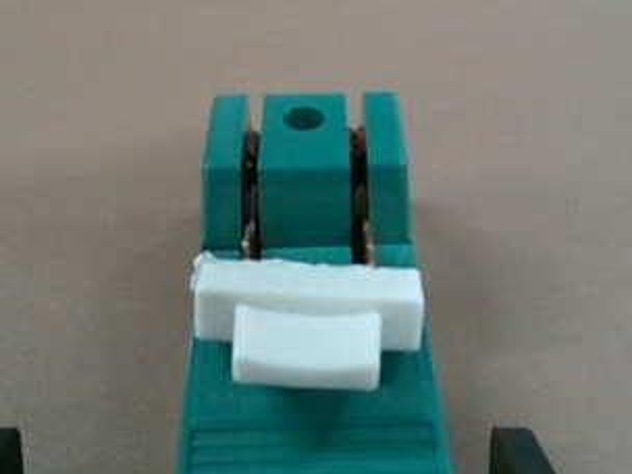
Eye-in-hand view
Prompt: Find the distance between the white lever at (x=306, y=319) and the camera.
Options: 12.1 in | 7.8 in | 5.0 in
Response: 5.0 in

